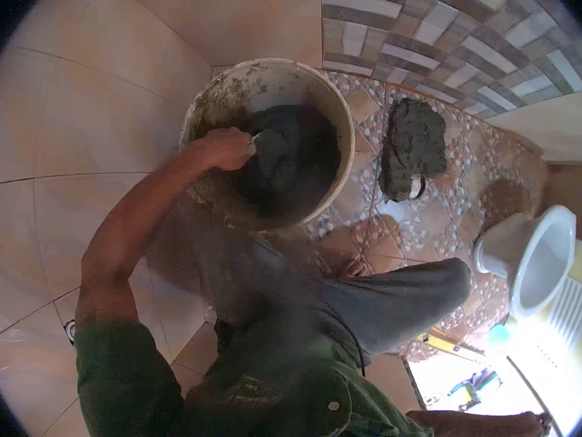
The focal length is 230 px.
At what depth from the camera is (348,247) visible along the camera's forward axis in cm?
65.8

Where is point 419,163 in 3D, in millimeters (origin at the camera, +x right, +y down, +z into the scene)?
(369, -162, 558)

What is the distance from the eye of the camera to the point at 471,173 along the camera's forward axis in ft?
1.83

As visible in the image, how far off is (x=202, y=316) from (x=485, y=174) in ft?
3.82

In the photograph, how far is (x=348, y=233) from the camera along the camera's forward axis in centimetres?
65.2

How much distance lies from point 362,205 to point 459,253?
1.304 ft

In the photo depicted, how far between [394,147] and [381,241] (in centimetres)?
28.2

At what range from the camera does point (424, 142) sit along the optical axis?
0.54 metres

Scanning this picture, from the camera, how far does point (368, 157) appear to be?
0.61 m

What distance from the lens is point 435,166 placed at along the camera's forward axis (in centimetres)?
56.3

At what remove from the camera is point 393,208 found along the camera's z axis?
624mm

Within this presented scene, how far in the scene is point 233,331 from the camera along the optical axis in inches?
16.30

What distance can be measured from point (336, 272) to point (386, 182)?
1.028 feet

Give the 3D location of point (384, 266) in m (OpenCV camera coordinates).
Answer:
(0.291, 0.150, 0.647)

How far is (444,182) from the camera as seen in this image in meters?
0.58

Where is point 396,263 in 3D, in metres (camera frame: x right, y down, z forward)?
(0.331, 0.140, 0.639)
